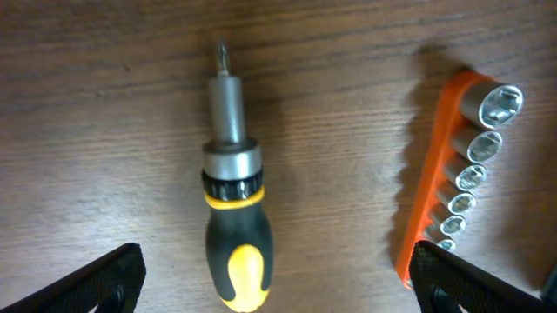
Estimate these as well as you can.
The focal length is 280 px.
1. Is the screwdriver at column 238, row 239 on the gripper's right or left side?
Left
